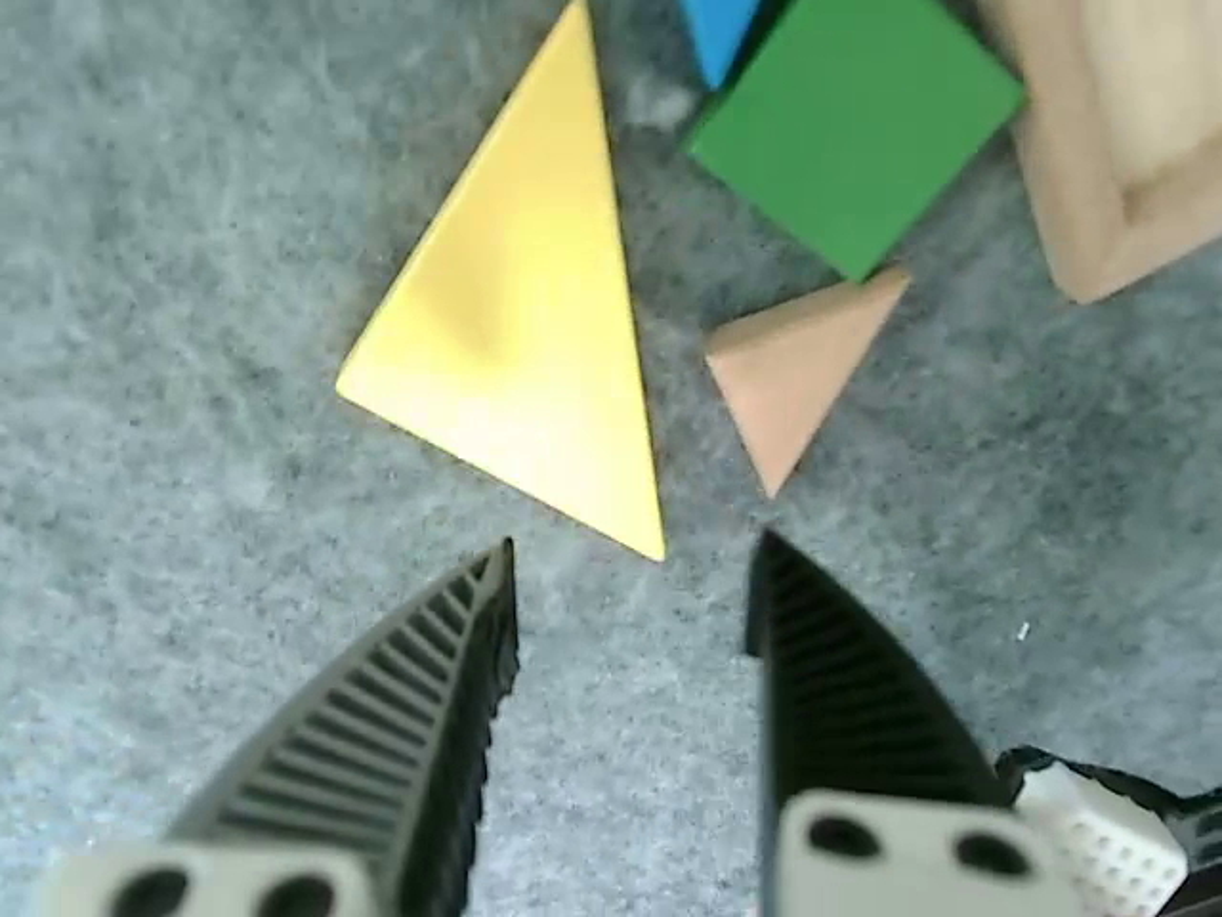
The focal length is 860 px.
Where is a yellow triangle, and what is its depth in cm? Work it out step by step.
Position in the image: (526, 337)
Edge pixels: (372, 315), (627, 279)
Span in the image = sqrt((627 - 372)**2 + (315 - 279)**2) = 258 px
Real span ~ 4.1 cm
Distance = focal length * real span / span in the image = 860 * 4.1 / 258 = 13.7 cm
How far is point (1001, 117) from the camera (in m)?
0.13
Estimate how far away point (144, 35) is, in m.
0.12
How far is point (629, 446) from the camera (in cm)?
15.5
